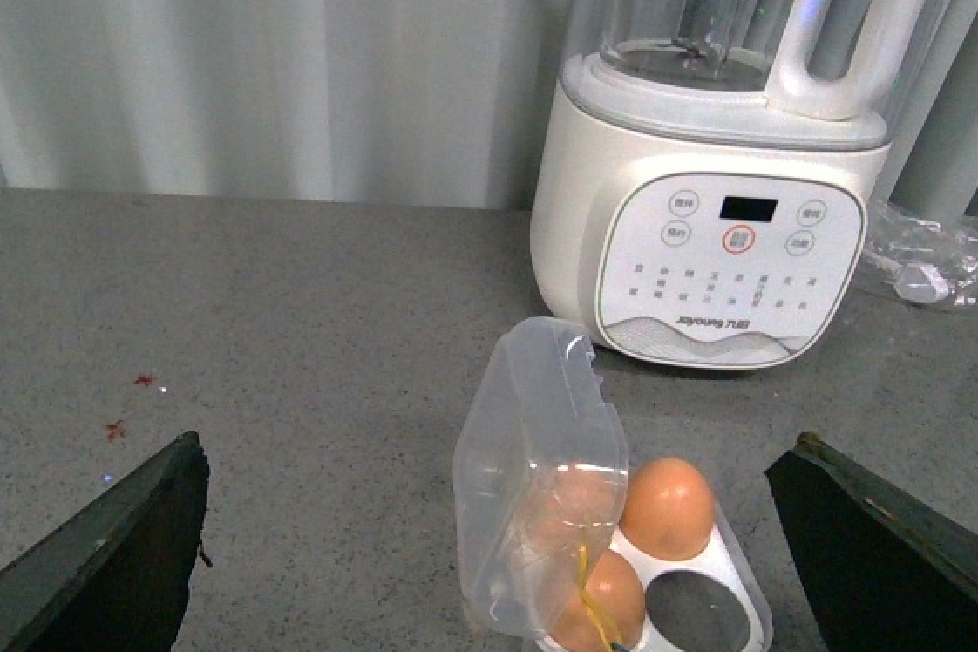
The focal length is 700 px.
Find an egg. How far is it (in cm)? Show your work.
Position in the image: (666, 520)
Opposite edges: (658, 556), (681, 461)
Apparent size = sqrt((681 - 658)**2 + (556 - 461)**2) = 98 px
Actual size ~ 4.4 cm
Distance from the camera = focal length * actual size / apparent size = 700 * 4.4 / 98 = 31.4 cm
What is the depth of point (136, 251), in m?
0.586
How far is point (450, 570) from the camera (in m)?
0.331
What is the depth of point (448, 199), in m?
0.699
